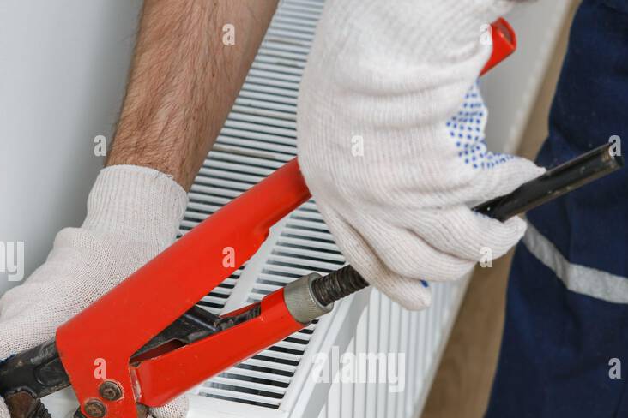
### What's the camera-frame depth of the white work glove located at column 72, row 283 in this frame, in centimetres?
104.2 cm

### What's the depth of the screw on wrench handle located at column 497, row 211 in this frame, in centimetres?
97.4 cm

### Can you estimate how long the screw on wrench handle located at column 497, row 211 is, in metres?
0.179 m

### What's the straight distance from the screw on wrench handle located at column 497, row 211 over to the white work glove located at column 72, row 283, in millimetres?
257 mm

